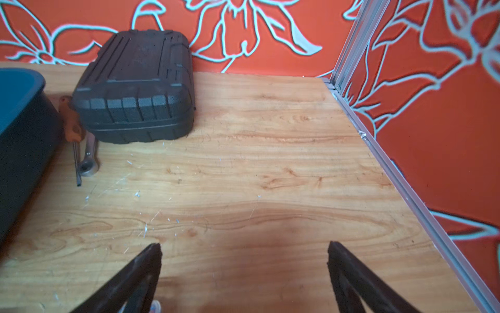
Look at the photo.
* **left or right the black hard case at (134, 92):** Left.
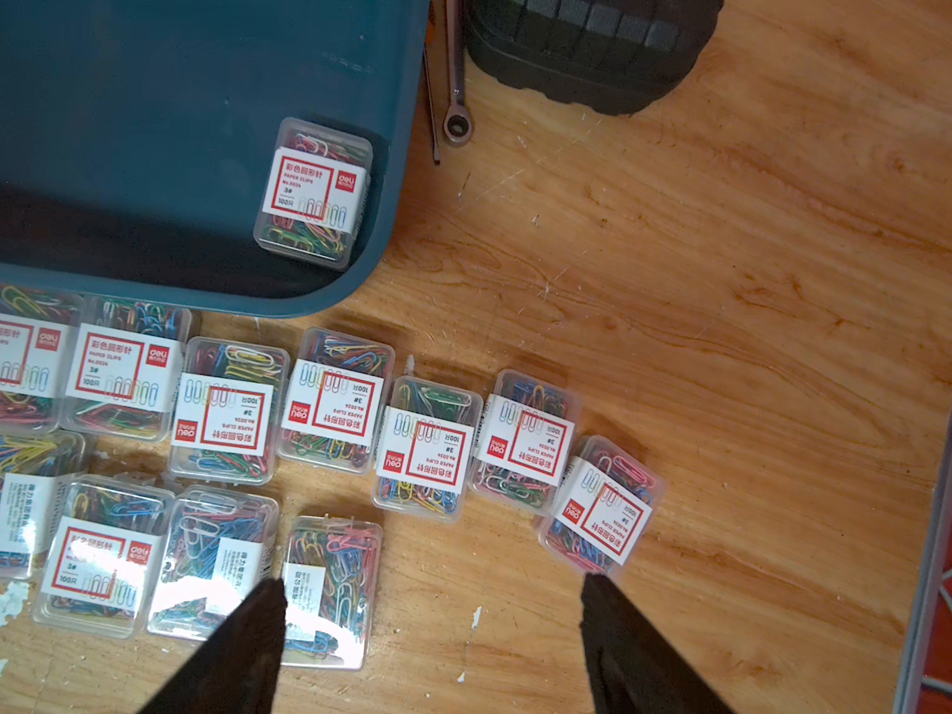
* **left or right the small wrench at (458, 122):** Right.
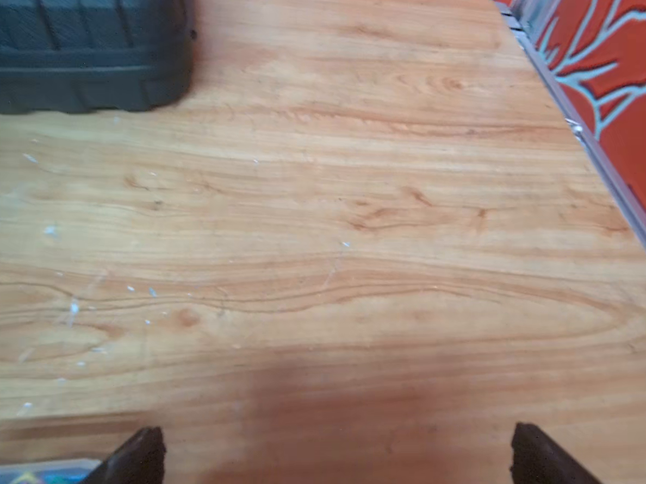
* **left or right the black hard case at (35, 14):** Left.
